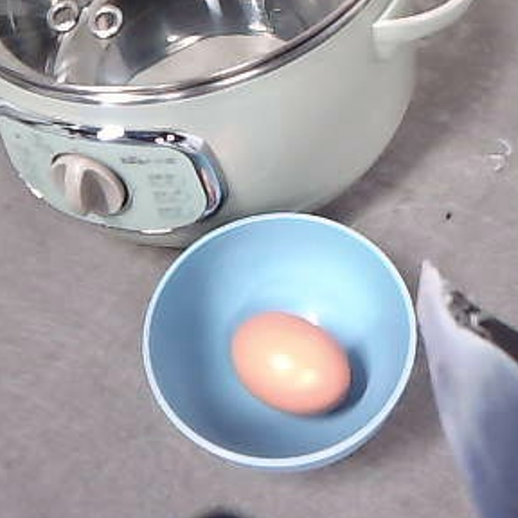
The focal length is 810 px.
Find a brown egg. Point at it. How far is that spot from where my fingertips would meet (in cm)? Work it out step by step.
Where the fingertips would meet: at (208, 306), depth ≈ 13.4 cm
Brown egg: at (292, 364), depth ≈ 36.3 cm
Forward = object depth − fingertip depth = 36.3 − 13.4 = 22.9 cm
Right of the fingertips ≈ 3.7 cm
Down from the fingertips ≈ 7.0 cm
Straight-line distance = √(forward² + right² + down²) = √(22.9² + 3.7² + 7.0²) = 24.2 cm
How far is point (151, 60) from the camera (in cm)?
51.7
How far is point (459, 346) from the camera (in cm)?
11.6
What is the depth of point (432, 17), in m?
0.364
